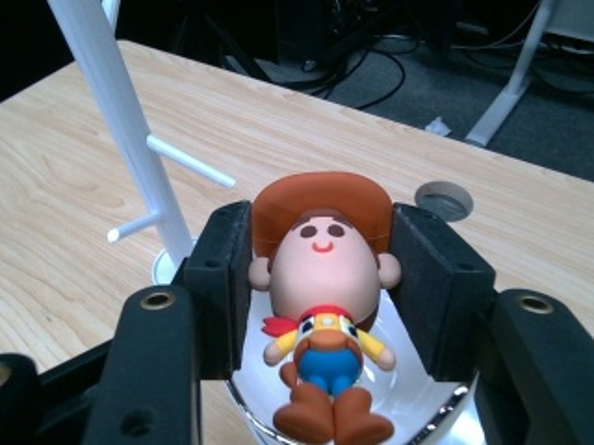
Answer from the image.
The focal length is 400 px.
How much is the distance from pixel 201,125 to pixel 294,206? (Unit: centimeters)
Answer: 37.1
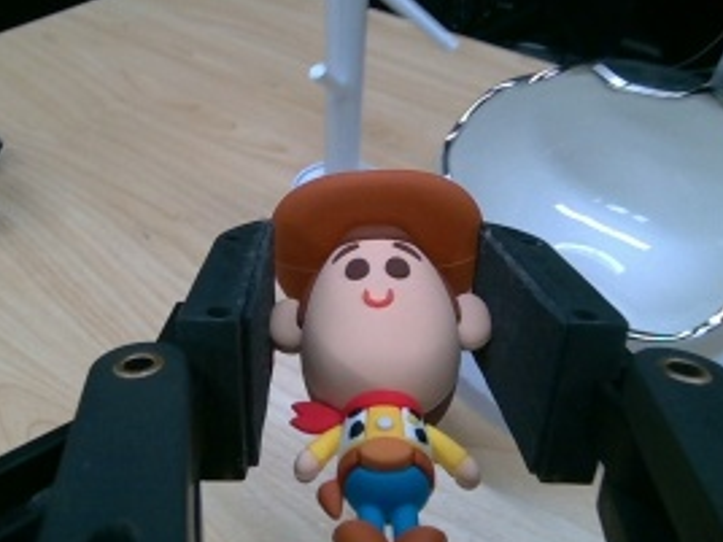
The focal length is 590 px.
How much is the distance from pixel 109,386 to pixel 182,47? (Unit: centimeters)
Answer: 50.4
